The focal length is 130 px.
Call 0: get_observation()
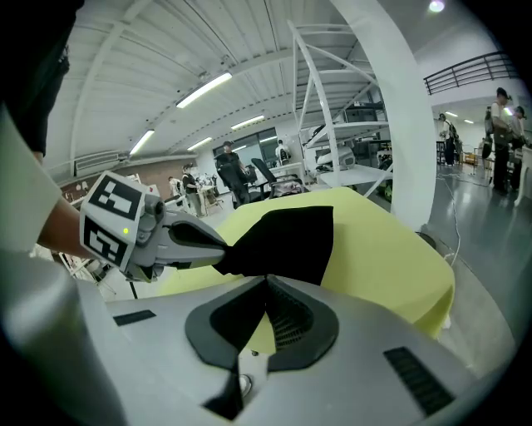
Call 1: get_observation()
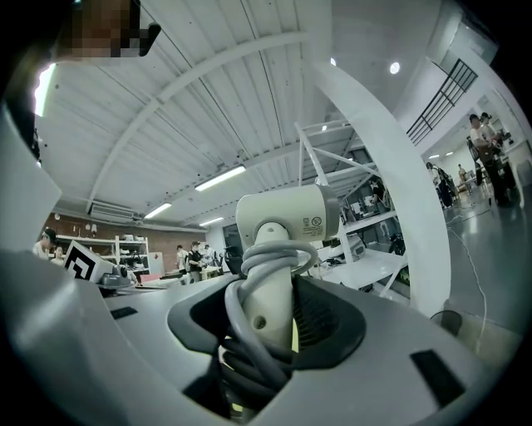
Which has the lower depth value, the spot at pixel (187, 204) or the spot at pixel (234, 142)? spot at pixel (234, 142)
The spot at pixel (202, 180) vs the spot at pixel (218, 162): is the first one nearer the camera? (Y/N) N.
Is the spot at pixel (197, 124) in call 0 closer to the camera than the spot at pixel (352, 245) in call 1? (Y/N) N.
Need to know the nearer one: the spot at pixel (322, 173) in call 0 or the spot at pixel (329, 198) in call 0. spot at pixel (329, 198) in call 0
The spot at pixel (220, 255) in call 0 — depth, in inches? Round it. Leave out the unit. 7
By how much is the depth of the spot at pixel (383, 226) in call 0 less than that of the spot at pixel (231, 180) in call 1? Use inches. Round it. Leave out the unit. 119
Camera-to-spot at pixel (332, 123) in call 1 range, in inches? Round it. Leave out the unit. 35
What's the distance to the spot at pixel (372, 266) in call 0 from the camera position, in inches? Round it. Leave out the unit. 7
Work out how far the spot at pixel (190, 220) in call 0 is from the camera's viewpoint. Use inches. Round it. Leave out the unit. 7
